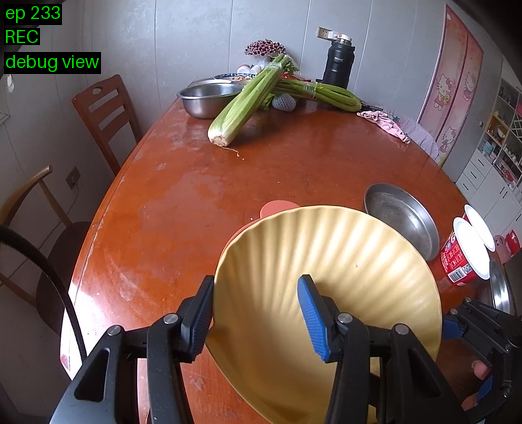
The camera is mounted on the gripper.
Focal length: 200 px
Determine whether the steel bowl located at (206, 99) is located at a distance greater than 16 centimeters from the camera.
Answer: yes
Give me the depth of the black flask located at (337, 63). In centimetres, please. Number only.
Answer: 49.7
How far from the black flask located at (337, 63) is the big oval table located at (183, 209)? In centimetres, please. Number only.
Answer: 73.2
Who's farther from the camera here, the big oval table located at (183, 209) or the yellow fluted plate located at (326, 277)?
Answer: big oval table
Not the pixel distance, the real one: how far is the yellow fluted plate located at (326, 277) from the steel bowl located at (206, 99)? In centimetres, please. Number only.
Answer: 40.2
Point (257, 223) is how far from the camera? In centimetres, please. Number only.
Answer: 13.5
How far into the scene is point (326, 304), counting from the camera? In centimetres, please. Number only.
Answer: 8.9
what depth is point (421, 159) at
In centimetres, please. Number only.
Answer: 42.0
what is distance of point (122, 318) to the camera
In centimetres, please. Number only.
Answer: 14.0
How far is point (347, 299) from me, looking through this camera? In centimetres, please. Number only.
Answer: 12.8
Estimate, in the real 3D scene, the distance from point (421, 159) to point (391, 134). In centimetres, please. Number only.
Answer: 13.4
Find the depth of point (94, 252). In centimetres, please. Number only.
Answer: 17.7
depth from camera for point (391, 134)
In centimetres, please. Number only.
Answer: 49.3
